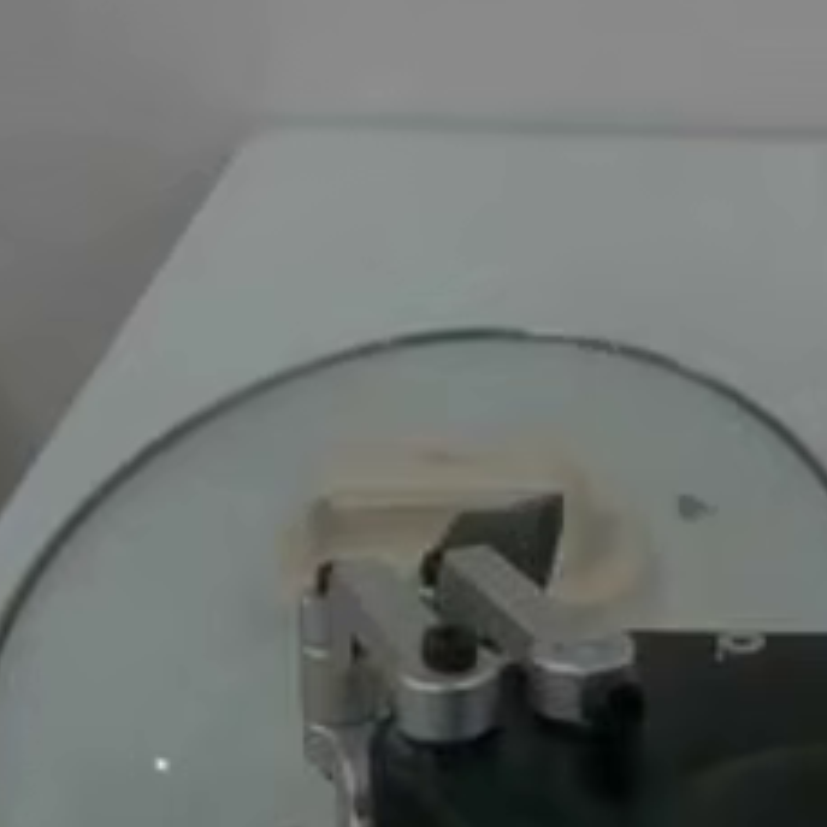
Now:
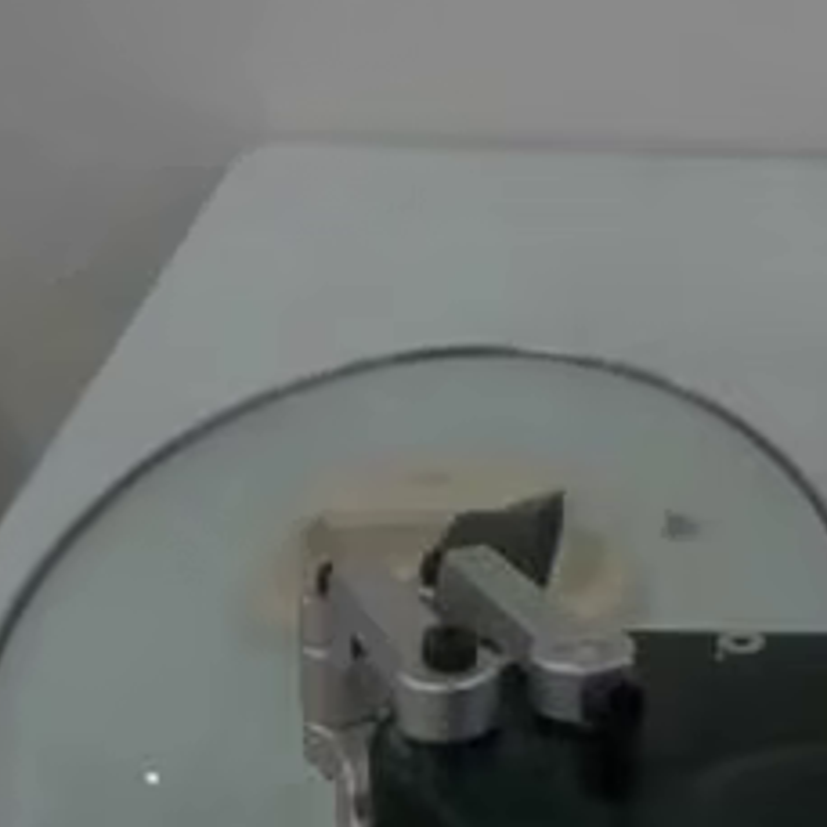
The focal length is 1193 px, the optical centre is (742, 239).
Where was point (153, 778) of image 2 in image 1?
[161, 764]
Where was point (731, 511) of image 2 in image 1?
[742, 492]
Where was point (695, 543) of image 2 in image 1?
[709, 524]
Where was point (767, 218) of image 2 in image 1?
[777, 199]
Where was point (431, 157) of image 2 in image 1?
[437, 140]
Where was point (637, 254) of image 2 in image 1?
[645, 236]
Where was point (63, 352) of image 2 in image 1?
[71, 340]
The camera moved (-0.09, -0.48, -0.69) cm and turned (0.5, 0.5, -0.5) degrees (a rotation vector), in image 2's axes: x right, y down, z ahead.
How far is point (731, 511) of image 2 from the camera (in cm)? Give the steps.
Match in image 1: (742, 492)
Lens distortion: small
Without the rotation = (742, 492) rotated by (-0.5, -0.5, 0.5) degrees = (729, 503)
Shift in y = 503 - 511 = -8 px, too small to triangulate
Depth by eye ≈ 44.2 cm
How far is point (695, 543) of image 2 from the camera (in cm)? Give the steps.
Match in image 1: (709, 524)
Lens distortion: small
Without the rotation = (709, 524) rotated by (-0.5, -0.5, 0.5) degrees = (696, 535)
Shift in y = 535 - 543 = -8 px, too small to triangulate
Depth by eye ≈ 42.8 cm
